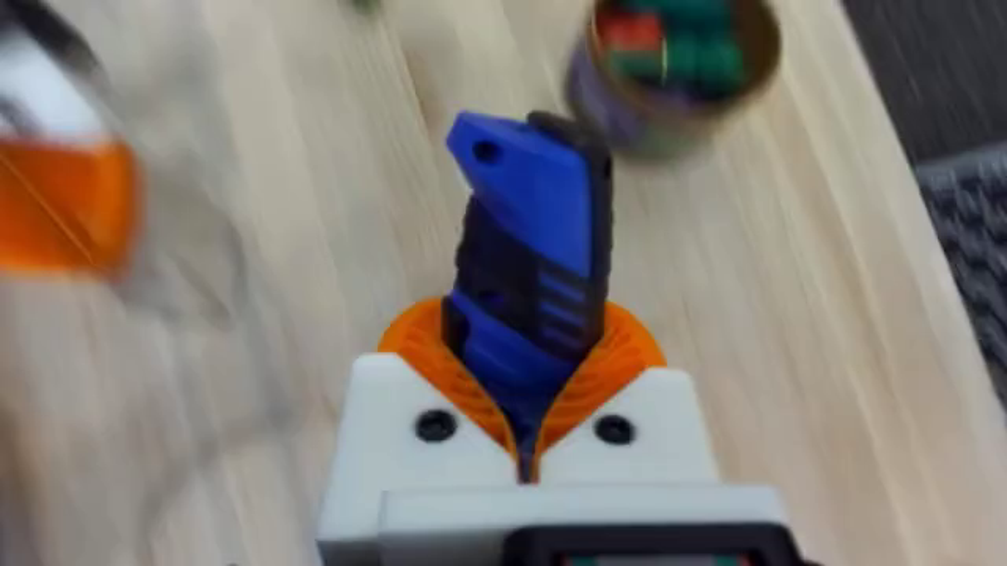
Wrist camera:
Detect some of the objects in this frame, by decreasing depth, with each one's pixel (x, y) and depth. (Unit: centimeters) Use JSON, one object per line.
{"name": "red object", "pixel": [616, 30], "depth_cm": 41.3}
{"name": "green object", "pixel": [721, 63], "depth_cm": 40.8}
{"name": "green object", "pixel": [647, 66], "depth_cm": 40.5}
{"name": "round container", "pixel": [634, 118], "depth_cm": 39.6}

